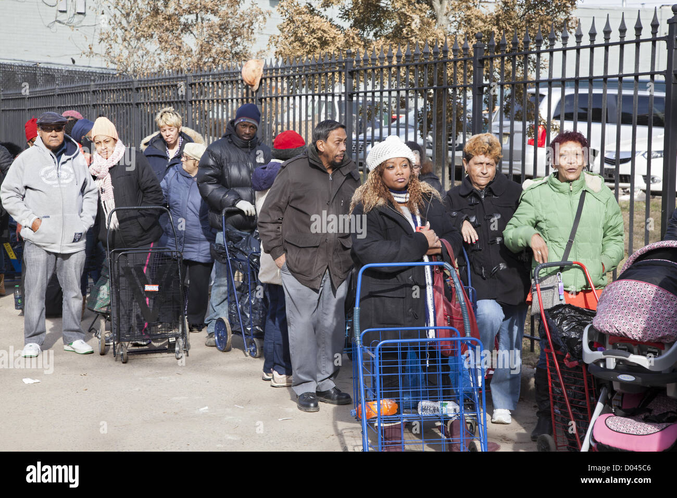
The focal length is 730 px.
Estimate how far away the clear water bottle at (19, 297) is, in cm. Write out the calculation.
Endpoints: (17, 285), (19, 309)
Physical span: about 30.4 cm
Apparent span = sqrt((19 - 17)^2 + (309 - 285)^2) = 24 px
Depth = focal length * physical span / apparent span = 730 * 30.4 / 24 = 924.7 cm
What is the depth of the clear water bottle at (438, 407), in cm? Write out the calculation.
Endpoints: (417, 408), (459, 409)
Physical span: about 24.3 cm
Apparent span = sqrt((459 - 417)^2 + (409 - 408)^2) = 42 px
Depth = focal length * physical span / apparent span = 730 * 24.3 / 42 = 422.4 cm
